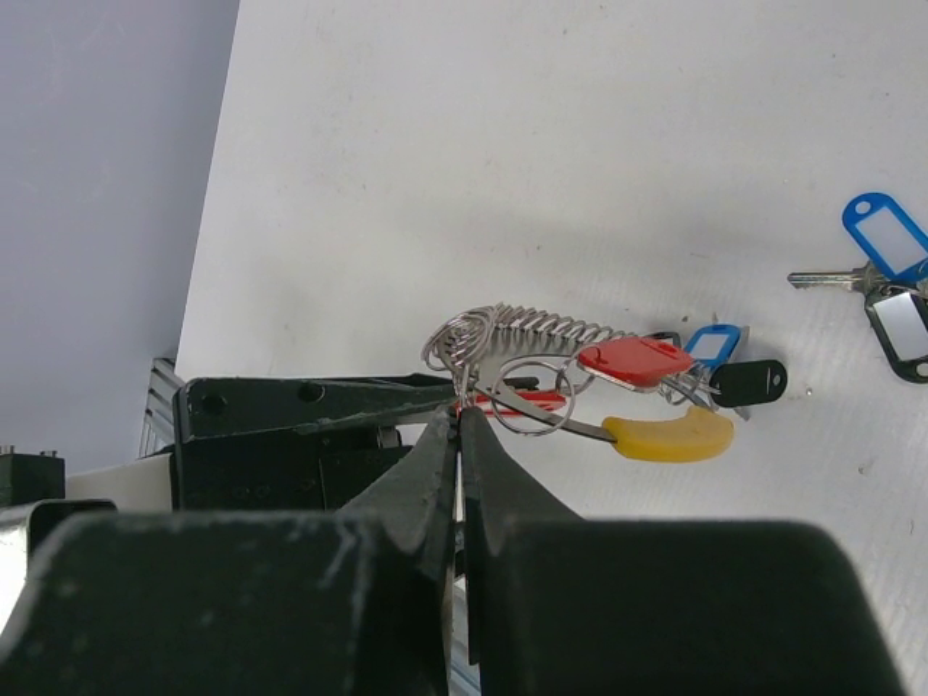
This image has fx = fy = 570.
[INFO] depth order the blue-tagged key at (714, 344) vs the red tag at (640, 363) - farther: the blue-tagged key
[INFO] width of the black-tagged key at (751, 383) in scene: 22 millimeters
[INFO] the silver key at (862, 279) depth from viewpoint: 268 millimeters
